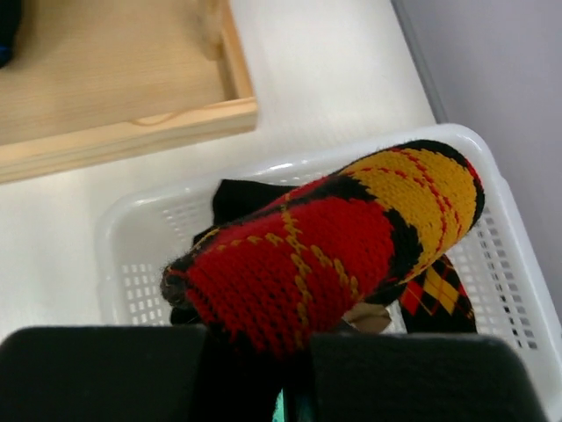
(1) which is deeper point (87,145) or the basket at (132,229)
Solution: Point (87,145)
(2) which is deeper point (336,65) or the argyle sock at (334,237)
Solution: Point (336,65)
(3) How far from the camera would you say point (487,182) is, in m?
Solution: 0.310 metres
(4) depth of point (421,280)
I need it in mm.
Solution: 349 millimetres
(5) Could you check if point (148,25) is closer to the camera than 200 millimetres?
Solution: No
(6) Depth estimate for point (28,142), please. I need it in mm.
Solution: 316 millimetres
